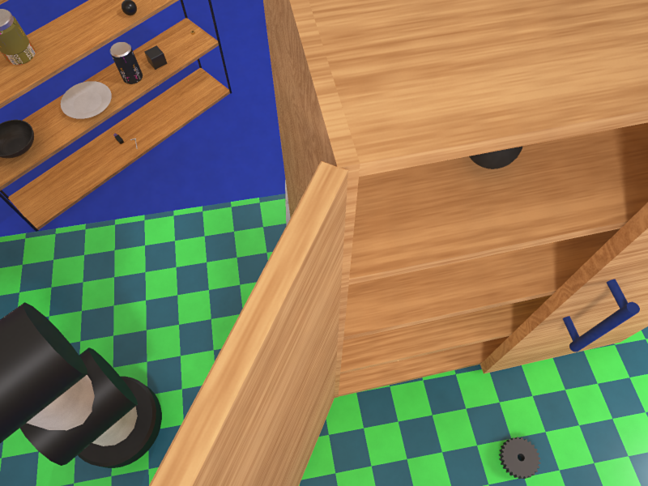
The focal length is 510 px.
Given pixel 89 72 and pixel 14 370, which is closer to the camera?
pixel 14 370

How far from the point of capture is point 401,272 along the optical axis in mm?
372

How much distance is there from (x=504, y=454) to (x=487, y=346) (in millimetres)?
148

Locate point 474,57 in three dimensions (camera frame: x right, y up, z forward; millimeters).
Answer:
(81, 100, 274)

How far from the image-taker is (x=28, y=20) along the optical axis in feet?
7.19

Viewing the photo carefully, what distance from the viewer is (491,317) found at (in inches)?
24.82

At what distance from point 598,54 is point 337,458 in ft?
1.94

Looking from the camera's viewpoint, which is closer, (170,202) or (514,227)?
(514,227)

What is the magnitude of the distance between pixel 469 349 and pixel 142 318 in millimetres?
497

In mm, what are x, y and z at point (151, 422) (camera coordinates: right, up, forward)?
(-231, -240, 684)

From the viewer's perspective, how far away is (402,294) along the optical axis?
500 mm

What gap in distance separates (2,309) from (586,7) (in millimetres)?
858

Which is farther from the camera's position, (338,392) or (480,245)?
(338,392)

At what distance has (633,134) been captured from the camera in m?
0.42

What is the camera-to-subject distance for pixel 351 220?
287 millimetres

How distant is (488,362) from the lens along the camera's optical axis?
0.71 metres

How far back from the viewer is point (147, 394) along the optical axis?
2.298ft
